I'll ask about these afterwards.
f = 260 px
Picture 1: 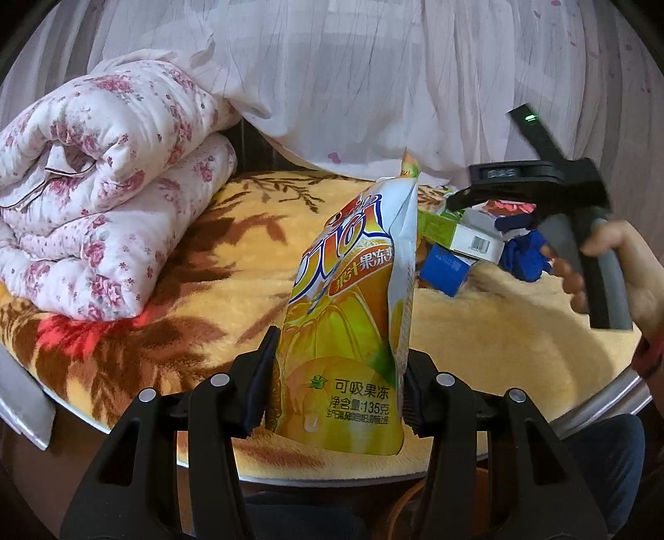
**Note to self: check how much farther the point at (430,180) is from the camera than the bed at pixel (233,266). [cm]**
31.1 centimetres.

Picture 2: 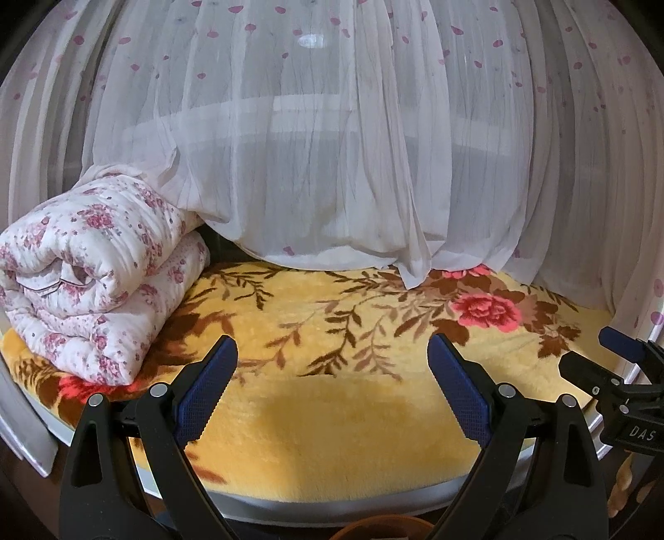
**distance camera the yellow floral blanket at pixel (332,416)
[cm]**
28.4 centimetres.

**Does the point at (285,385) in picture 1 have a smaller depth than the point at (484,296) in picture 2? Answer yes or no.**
Yes.

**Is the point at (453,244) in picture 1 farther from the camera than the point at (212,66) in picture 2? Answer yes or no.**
No.

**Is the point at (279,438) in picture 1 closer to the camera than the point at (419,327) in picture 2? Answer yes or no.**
Yes.

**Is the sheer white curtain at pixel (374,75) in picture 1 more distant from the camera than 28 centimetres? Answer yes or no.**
Yes.

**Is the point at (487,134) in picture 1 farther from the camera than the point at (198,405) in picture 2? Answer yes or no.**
Yes.

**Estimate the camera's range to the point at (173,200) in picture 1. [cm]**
29.5 centimetres.

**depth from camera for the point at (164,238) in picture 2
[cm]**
44.5 centimetres.

